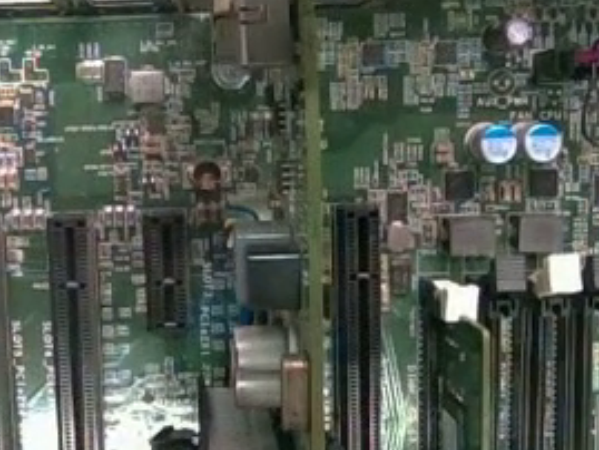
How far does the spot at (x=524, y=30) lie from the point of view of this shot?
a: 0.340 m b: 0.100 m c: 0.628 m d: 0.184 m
d
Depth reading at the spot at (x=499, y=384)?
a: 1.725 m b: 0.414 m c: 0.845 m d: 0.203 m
d
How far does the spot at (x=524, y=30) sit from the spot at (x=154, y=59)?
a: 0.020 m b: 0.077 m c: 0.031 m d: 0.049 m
b
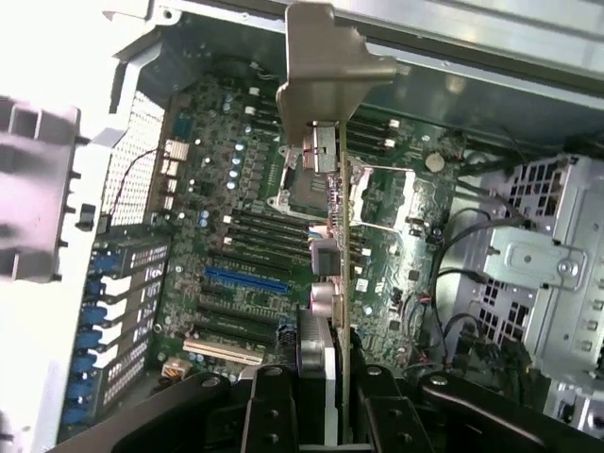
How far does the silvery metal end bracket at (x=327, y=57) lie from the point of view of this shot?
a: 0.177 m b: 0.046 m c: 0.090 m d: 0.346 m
c
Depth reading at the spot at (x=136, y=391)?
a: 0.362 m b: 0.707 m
a
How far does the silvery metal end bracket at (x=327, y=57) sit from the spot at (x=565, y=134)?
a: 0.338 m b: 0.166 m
a
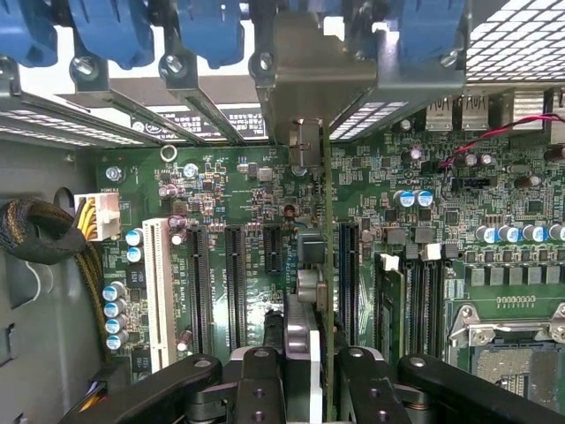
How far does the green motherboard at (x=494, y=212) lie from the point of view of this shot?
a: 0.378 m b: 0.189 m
b
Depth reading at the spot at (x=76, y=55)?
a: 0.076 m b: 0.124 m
a
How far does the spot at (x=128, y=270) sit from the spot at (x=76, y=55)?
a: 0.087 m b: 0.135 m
b
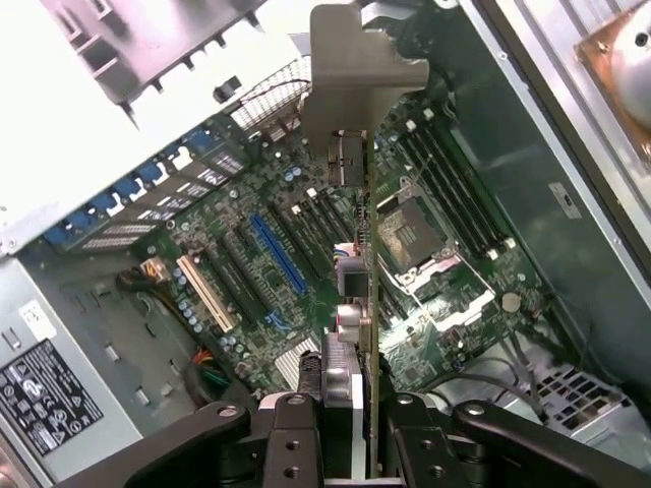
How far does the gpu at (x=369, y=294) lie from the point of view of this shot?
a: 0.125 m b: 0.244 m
a
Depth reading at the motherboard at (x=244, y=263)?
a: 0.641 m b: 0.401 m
b
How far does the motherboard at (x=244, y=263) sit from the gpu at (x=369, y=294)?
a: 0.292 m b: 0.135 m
a
